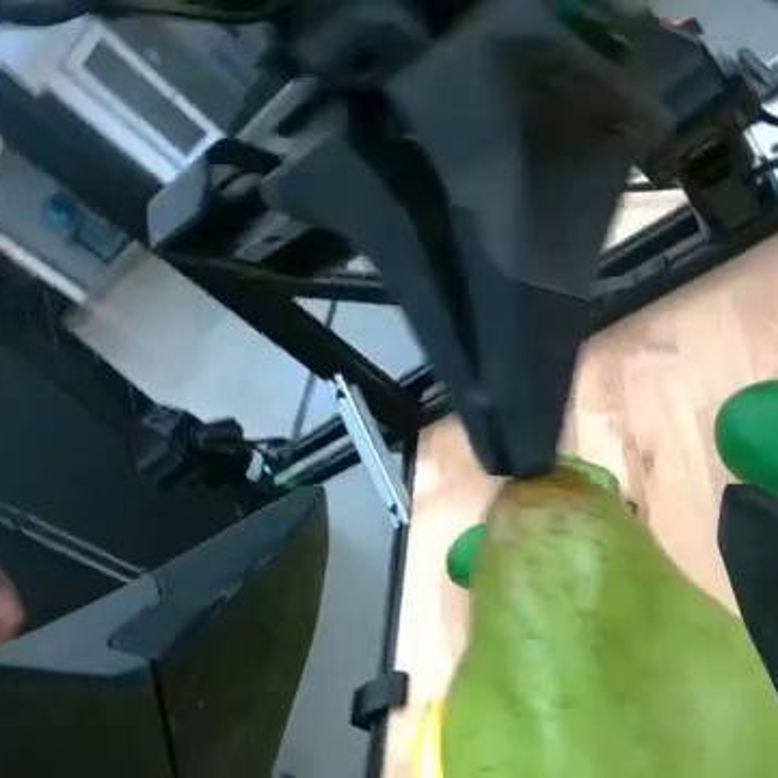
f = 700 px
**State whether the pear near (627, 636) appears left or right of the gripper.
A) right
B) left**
A)

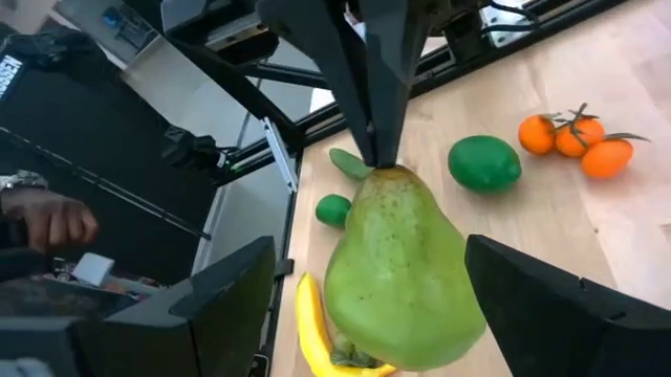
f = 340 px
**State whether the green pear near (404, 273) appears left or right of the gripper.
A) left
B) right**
B)

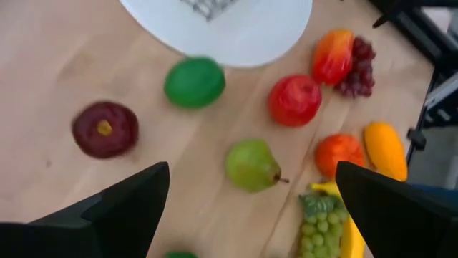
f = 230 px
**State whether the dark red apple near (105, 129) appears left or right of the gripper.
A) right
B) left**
B)

